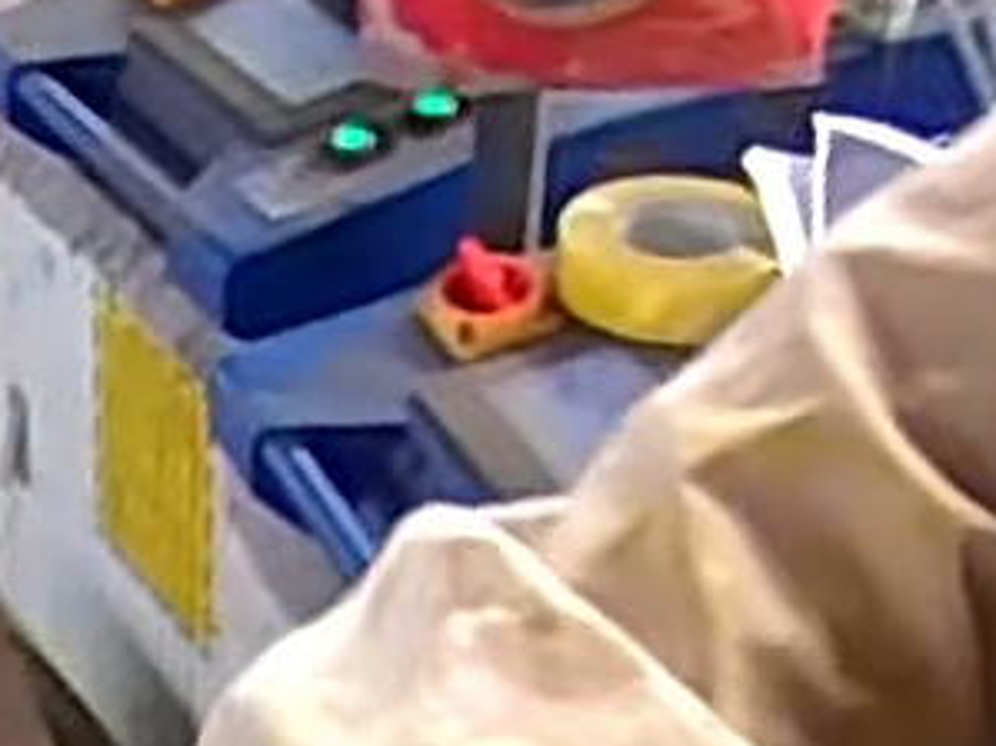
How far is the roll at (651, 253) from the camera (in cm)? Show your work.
Endpoints: (550, 263), (776, 263)
True size ≈ 13.4 cm
Apparent size = 776 - 550 = 226 px
Focal length ≈ 2540 px
Depth = focal length × true size / apparent size = 2540 × 13.4 / 226 = 150.6 cm
